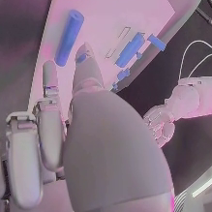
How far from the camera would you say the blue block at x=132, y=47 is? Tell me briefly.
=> That's 21.7 cm.
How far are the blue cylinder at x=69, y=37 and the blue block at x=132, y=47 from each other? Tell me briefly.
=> Around 13.7 cm, point to point.
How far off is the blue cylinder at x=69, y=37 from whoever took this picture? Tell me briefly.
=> It's about 10.8 cm away.
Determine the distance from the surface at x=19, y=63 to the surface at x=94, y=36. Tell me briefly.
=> Estimated: 9.6 cm.
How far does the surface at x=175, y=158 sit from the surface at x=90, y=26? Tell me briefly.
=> 127.3 cm or so.
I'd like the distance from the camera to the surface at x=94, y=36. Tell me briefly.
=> I'd estimate 16.0 cm.
